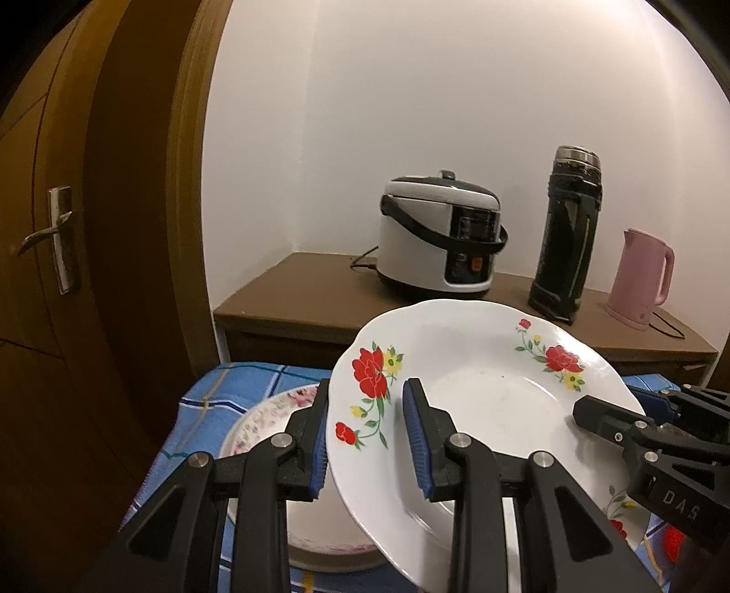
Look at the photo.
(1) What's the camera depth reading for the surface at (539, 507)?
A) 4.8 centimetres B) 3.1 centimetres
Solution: A) 4.8 centimetres
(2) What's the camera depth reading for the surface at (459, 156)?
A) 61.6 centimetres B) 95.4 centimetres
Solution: A) 61.6 centimetres
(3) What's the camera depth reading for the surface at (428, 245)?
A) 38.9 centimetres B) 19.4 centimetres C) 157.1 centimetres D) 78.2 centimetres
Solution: A) 38.9 centimetres
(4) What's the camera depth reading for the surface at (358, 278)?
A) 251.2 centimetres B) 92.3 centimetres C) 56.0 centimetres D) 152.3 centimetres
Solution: C) 56.0 centimetres
